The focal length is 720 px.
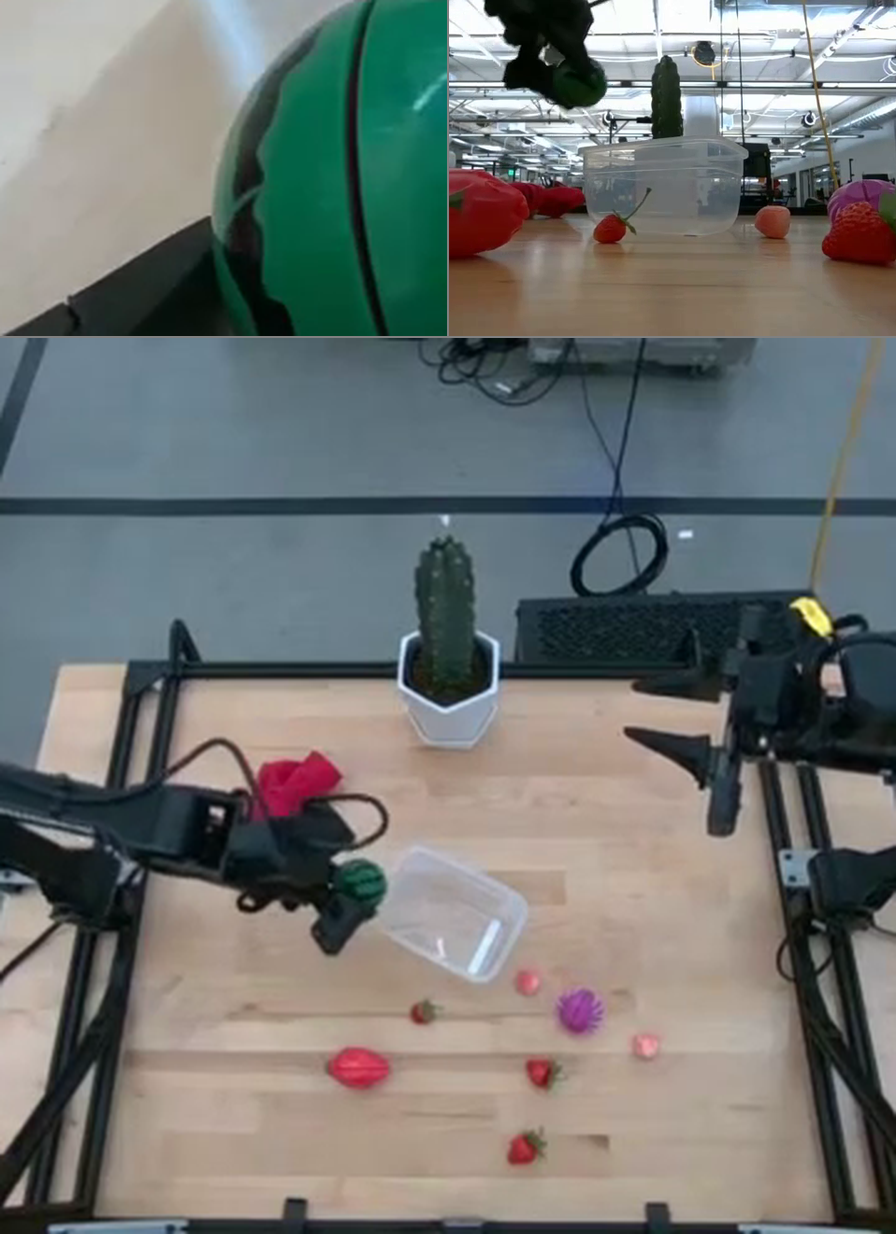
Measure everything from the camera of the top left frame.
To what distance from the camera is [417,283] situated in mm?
72

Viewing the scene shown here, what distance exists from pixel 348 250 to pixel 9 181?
7.69 inches

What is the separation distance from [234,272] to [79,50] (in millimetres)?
190

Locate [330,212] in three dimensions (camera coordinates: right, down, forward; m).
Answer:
(0.011, 0.005, 0.075)

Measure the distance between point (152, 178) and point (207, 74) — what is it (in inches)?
1.65

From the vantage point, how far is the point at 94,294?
0.08 m

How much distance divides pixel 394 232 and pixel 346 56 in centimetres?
2.1

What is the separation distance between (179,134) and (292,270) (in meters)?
0.19

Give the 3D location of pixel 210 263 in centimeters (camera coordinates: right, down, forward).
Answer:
(-0.1, 1.2, 9.1)

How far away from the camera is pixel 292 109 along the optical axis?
82mm

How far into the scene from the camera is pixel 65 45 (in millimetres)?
261

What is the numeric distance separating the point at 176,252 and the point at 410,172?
3.4 centimetres

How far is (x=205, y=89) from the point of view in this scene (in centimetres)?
26.5

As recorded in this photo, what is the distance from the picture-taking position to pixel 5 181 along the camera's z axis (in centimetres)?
25.3

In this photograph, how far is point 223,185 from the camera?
0.296 feet

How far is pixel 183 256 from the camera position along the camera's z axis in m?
0.09

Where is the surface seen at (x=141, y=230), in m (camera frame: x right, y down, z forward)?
(-0.026, 0.021, 0.256)

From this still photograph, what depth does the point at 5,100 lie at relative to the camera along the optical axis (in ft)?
0.84
